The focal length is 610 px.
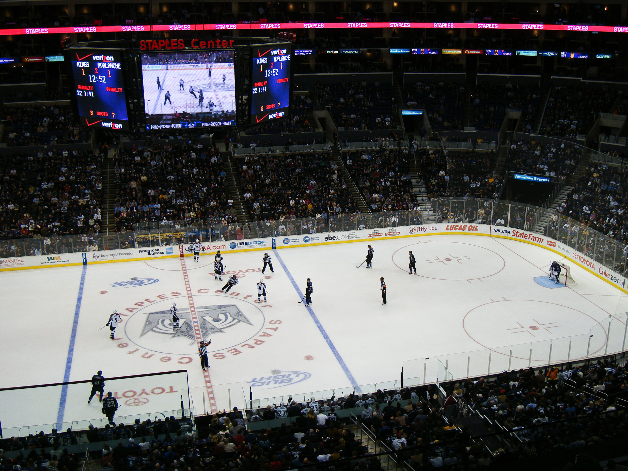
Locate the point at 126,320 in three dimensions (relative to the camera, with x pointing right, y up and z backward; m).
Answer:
(-7.57, -3.43, -24.65)

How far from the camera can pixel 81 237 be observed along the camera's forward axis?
31243 mm

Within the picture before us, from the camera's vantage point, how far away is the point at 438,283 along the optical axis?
28.4 meters

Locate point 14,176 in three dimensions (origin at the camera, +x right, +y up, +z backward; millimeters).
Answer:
(-17189, 3379, -35183)

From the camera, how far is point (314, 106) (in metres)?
45.2

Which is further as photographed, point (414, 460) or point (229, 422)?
point (229, 422)

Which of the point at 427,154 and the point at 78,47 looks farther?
the point at 427,154

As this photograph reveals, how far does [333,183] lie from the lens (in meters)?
38.1

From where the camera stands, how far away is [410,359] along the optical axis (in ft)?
70.0

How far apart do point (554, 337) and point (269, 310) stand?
1117cm

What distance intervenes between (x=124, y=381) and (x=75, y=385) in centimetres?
160

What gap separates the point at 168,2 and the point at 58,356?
104 ft

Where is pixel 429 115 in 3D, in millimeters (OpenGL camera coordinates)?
(8547, 8867, -45315)

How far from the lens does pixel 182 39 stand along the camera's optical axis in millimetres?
22579

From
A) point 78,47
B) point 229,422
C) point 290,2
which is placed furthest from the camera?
point 290,2

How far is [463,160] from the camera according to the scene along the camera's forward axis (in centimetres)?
3972

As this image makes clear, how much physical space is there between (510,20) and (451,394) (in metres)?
37.0

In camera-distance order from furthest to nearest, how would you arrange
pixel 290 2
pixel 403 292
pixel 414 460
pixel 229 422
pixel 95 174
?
pixel 290 2
pixel 95 174
pixel 403 292
pixel 229 422
pixel 414 460

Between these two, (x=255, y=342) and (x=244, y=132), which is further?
(x=244, y=132)

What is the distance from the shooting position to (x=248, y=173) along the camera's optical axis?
3783cm

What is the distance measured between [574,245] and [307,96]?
23.0 meters

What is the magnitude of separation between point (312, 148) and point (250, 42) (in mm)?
16810

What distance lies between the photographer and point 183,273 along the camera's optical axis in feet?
98.6
